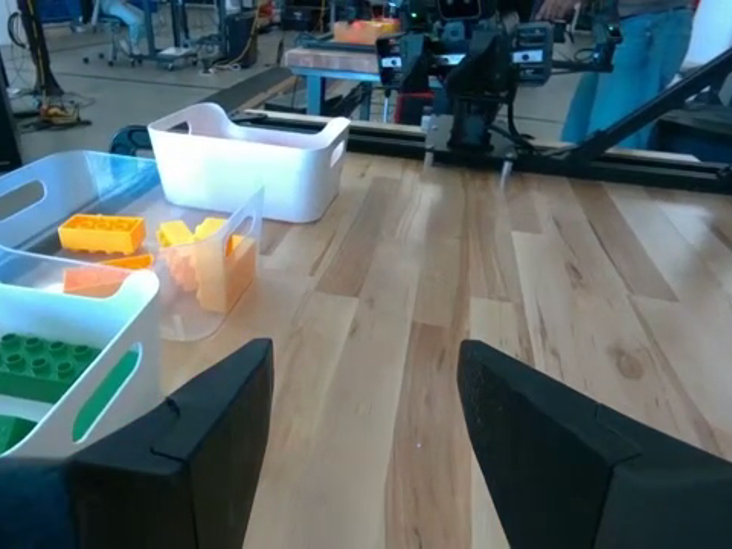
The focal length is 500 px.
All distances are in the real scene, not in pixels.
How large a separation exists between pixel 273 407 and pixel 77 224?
0.868 feet

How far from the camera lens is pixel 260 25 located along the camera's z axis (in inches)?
204.08

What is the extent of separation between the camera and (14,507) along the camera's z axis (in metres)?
0.03

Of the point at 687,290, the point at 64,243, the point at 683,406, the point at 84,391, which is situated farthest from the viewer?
the point at 687,290

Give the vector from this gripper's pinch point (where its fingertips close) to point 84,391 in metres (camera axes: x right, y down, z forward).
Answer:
(-0.117, 0.028, 0.083)

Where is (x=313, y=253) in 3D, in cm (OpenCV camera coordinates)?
(-5.0, -1.9, 46.5)

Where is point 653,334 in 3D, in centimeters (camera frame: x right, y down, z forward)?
(22.1, 4.7, 39.6)

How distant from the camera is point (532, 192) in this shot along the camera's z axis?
0.64 meters

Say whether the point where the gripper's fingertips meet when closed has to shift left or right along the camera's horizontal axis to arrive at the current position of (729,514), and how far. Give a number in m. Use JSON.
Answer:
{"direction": "right", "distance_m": 0.031}

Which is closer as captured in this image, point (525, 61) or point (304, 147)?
point (525, 61)

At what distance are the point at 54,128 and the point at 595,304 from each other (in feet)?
13.49

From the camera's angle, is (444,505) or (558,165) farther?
(558,165)

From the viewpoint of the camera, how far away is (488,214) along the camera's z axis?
22.60 inches

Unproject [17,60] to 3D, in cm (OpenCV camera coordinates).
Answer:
(-304.4, -187.5, 407.6)

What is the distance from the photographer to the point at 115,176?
0.45 metres

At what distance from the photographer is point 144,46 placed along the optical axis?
5154 millimetres

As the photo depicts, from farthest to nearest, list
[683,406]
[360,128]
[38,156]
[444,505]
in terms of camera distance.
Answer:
[38,156] > [360,128] > [683,406] > [444,505]

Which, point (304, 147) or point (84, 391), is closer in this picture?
point (84, 391)

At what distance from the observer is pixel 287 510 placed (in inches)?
9.57

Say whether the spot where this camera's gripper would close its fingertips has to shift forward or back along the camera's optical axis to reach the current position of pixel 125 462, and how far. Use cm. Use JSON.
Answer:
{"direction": "back", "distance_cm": 5.5}

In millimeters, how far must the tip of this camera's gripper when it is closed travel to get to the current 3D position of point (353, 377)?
222

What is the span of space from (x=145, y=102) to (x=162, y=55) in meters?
1.23

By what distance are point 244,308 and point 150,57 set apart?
555.1 centimetres

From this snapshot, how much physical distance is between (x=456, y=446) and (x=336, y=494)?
7.7 centimetres

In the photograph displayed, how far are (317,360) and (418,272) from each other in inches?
5.95

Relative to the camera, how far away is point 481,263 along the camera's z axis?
1.551 ft

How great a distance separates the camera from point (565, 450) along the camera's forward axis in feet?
0.23
